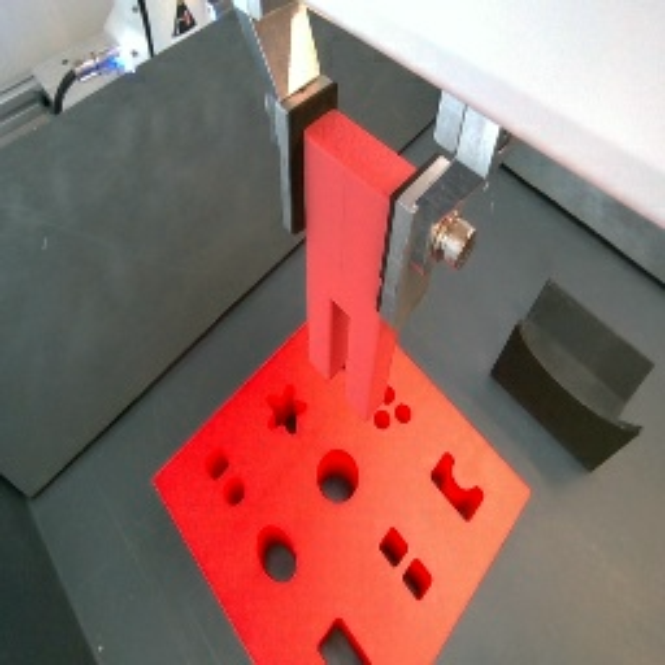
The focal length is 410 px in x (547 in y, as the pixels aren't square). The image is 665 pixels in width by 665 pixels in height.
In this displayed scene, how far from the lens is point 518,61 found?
6.9 cm

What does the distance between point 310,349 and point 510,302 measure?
0.366m

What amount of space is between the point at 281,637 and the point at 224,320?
0.261m

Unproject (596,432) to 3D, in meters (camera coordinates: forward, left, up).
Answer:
(0.370, -0.249, -0.067)

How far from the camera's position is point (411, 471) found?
13.70 inches

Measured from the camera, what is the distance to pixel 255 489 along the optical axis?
13.41 inches

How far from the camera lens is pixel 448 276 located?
0.500 meters

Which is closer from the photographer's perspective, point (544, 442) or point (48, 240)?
point (48, 240)

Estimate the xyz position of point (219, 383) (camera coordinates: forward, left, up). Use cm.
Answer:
(43.5, 11.2, -3.8)

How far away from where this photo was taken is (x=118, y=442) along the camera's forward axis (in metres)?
0.408

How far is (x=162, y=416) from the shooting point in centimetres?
41.9

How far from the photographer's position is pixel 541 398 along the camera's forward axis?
1.321ft

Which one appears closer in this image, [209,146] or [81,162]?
[81,162]

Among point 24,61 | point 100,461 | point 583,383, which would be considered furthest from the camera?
point 24,61

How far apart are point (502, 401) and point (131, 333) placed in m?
0.390

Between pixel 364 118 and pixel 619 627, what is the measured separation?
486 millimetres

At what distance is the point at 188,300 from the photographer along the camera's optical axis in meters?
0.440
